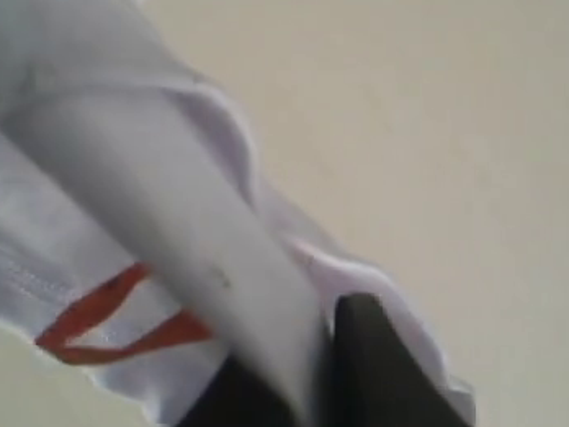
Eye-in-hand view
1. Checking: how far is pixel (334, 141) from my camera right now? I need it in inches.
Its depth is about 15.7 inches.
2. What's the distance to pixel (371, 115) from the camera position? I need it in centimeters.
Roughly 40.5 centimeters from the viewpoint.
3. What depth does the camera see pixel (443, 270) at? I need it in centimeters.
Maybe 43.0 centimeters.
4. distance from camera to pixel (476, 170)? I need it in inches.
Looks like 16.9 inches.
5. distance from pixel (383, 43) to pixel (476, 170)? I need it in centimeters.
Roughly 8.7 centimeters in a straight line.
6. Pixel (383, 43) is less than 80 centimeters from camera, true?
yes
